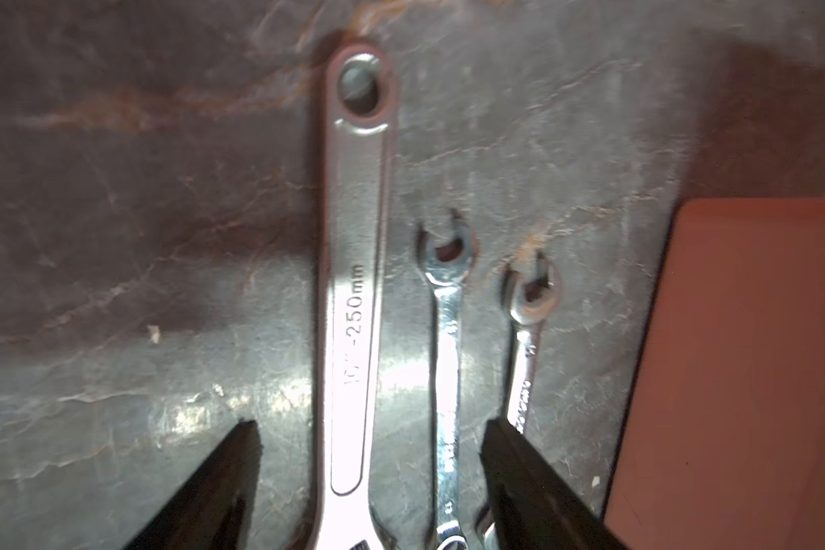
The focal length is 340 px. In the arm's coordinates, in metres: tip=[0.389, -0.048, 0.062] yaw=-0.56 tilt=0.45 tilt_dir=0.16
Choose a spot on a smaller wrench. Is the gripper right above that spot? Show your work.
Smaller wrench: at (530, 301)
Spot straight below the gripper: (338, 366)
Offset right in the image: about 0.091 m
Offset up in the image: about 0.012 m
Image right, in the arm's axes = (cos(yaw), sin(yaw)) = (cos(-0.56), sin(-0.56)) = (0.847, -0.531)
Image up, in the arm's axes = (-sin(yaw), cos(yaw)) = (0.531, 0.847)
Move = offset right * image right + offset up * image up = 0.091 * (0.847, -0.531) + 0.012 * (0.531, 0.847) = (0.083, -0.038) m
Target = tip + move = (0.389, -0.048) + (0.083, -0.038) = (0.472, -0.086) m
Distance to move = sqrt(0.083^2 + (-0.038)^2) = 0.091 m
Lined up (within 0.02 m)? 0.091 >= 0.02, so no
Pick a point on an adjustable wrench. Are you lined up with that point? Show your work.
Adjustable wrench: at (360, 80)
Spot straight below the gripper: (338, 366)
Offset right in the image: about 0.010 m
Offset up in the image: about 0.096 m
Image right, in the arm's axes = (cos(yaw), sin(yaw)) = (cos(-0.56), sin(-0.56)) = (0.847, -0.531)
Image up, in the arm's axes = (-sin(yaw), cos(yaw)) = (0.531, 0.847)
Move = offset right * image right + offset up * image up = 0.010 * (0.847, -0.531) + 0.096 * (0.531, 0.847) = (0.059, 0.076) m
Target = tip + move = (0.389, -0.048) + (0.059, 0.076) = (0.448, 0.028) m
Distance to move = sqrt(0.059^2 + 0.076^2) = 0.096 m
Lined up (within 0.02 m)? 0.096 >= 0.02, so no
